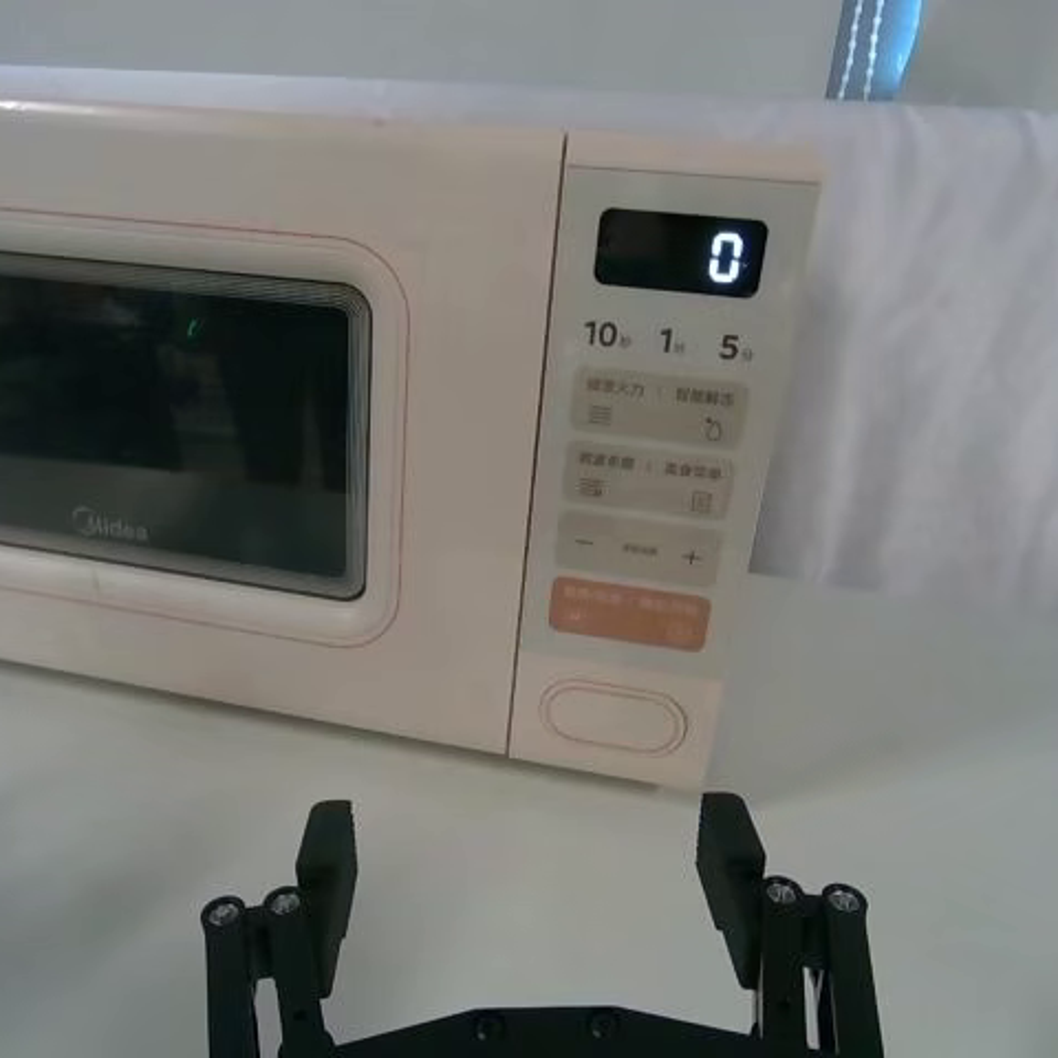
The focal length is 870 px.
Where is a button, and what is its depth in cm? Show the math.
Location: (622, 717)
Edges: (544, 705), (685, 729)
Apparent size = √((685 - 544)² + (729 - 705)²) = 143 px
Real size ≈ 5.6 cm
Depth = focal length × real size / apparent size = 870 × 5.6 / 143 = 34.1 cm
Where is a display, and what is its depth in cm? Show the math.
Location: (655, 252)
Edges: (599, 247), (761, 260)
Apparent size = √((761 - 599)² + (260 - 247)²) = 163 px
Real size ≈ 5.2 cm
Depth = focal length × real size / apparent size = 870 × 5.2 / 163 = 27.8 cm
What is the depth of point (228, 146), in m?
0.294
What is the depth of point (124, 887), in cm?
30.0
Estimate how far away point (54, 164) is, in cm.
30.6
